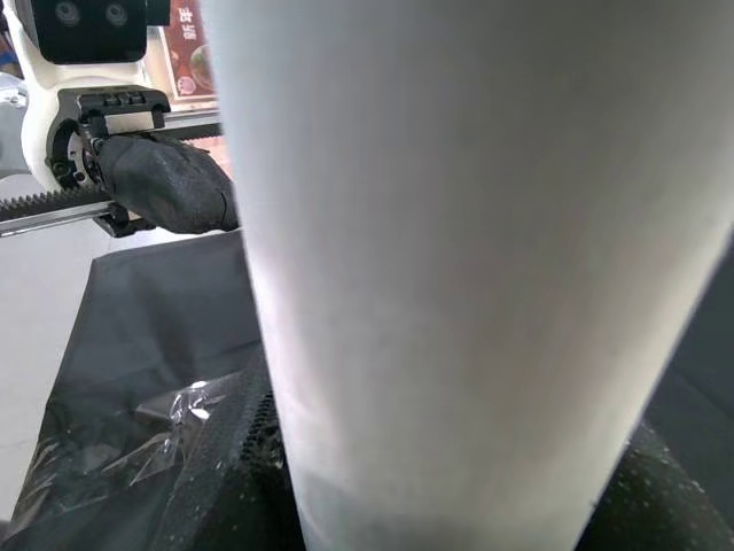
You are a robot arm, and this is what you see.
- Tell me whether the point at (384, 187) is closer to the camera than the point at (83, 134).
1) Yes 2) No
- 1)
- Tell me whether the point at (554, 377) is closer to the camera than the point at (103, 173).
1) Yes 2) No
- 1)
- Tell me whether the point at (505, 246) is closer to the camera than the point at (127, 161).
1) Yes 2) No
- 1)
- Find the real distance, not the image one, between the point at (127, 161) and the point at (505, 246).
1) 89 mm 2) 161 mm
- 2)
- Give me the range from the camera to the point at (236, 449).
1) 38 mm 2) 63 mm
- 2)
